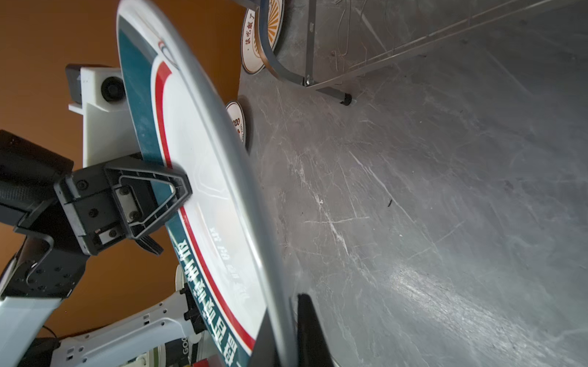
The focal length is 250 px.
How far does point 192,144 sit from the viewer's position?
15.7 centimetres

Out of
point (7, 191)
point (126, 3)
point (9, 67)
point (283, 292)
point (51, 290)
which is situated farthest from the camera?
point (9, 67)

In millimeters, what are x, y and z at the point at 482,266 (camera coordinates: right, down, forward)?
(170, 70, 230)

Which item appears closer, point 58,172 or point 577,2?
point 577,2

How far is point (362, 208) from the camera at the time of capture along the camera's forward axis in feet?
1.099

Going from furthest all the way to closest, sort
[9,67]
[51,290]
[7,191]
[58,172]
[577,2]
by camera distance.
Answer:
[9,67] > [51,290] > [58,172] > [7,191] > [577,2]

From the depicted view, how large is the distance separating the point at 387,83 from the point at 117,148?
30.4 centimetres

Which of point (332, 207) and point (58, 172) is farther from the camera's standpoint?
point (332, 207)

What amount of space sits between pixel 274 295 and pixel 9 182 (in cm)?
28.7

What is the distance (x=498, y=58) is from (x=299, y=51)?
1.047 feet

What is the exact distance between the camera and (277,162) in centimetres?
50.6

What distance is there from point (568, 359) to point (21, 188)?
1.513ft

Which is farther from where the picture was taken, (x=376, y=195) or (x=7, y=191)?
(x=376, y=195)

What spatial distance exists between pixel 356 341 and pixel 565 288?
230 millimetres

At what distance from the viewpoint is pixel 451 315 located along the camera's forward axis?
251mm

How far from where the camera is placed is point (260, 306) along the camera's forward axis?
144 millimetres

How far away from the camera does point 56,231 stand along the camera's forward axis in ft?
0.856

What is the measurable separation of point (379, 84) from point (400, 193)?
0.437 ft

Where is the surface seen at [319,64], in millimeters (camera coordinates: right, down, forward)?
(43, -191, 408)

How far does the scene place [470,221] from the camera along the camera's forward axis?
23.6 cm

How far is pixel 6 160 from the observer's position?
21.0 cm

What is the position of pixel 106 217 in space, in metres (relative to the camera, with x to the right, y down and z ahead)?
(-0.156, 0.026, 0.206)

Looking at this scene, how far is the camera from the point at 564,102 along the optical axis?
0.186 m
